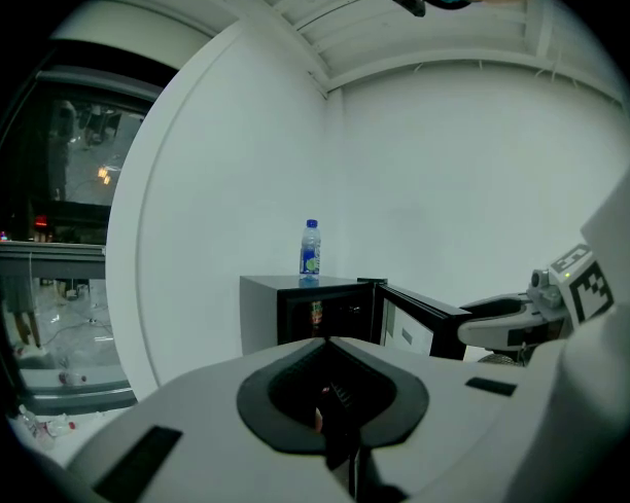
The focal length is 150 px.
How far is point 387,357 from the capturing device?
0.225 ft

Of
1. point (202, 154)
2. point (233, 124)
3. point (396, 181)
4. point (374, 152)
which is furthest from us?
point (374, 152)

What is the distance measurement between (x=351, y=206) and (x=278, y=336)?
0.903m

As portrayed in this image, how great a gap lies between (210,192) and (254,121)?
0.441m

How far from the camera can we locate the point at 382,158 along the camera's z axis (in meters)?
0.875

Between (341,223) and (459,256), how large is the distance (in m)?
0.706

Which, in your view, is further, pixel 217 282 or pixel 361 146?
pixel 361 146

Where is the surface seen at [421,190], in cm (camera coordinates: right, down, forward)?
(59.2, -34.8, 73.4)

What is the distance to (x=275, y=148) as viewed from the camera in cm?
71.9

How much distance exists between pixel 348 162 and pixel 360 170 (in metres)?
0.132

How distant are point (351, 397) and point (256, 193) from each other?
725mm

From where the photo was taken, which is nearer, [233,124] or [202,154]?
[202,154]

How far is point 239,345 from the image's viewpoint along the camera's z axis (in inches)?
21.33

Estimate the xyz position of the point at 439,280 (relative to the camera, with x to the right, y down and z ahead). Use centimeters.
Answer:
(63.8, 14.5, 65.7)

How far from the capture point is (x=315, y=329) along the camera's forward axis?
0.547 meters

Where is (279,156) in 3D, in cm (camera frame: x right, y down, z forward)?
(-18.9, -49.9, 74.1)

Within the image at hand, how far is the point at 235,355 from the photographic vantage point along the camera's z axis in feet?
1.713

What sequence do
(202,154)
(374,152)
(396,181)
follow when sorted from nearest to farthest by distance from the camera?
(202,154)
(396,181)
(374,152)

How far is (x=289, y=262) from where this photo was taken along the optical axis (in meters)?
0.793

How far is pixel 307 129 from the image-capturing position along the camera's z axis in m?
0.916

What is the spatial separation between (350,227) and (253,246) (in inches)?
24.16

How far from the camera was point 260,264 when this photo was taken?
65.9 cm
